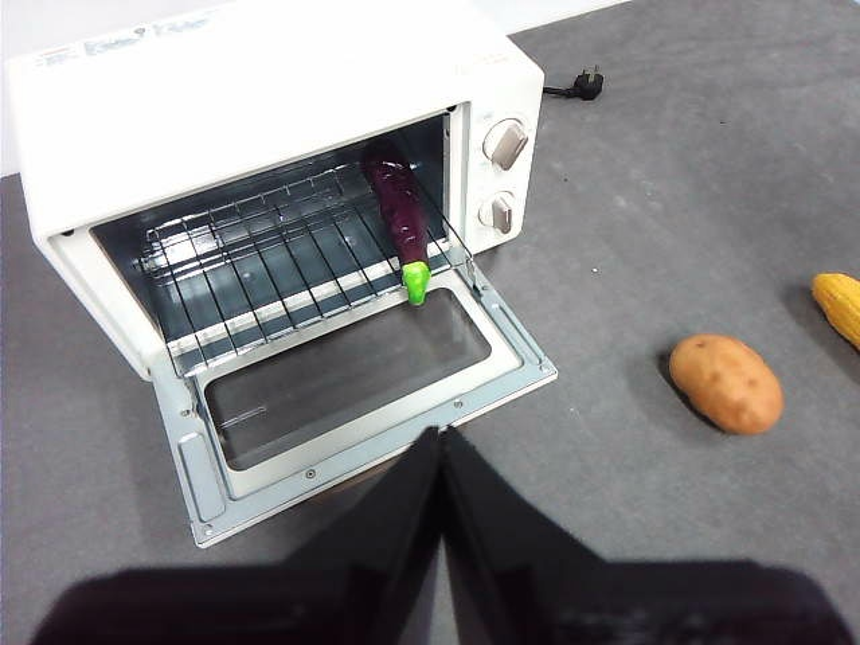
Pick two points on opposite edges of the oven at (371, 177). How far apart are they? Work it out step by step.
Physical size ~ 36.3 cm
Endpoints: (90, 314), (542, 95)
Size in the image = sqrt((542 - 90)**2 + (314 - 95)**2) = 502 px
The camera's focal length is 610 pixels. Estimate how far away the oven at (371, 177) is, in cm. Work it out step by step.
Depth = focal length * physical size / size in the image = 610 * 36.3 / 502 = 44.1 cm
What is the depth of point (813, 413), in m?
0.515
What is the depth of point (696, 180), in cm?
68.2
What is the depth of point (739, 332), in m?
0.563
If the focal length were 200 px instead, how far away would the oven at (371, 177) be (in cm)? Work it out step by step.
Depth = focal length * physical size / size in the image = 200 * 36.3 / 502 = 14.5 cm
